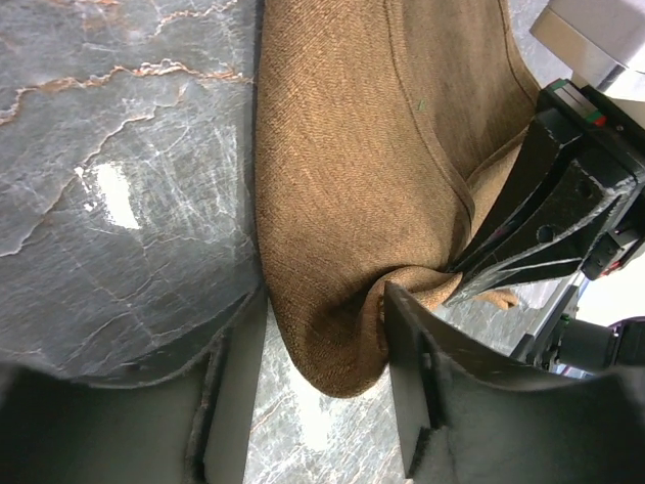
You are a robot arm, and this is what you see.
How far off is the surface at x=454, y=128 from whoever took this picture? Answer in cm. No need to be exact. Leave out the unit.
23

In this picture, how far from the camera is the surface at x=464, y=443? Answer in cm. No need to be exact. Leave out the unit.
6

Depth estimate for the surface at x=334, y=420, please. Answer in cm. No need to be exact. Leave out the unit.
20

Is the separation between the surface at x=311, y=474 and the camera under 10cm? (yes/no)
No

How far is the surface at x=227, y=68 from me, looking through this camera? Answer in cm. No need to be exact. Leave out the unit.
13

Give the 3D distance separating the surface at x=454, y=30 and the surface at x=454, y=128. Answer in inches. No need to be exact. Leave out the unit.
2

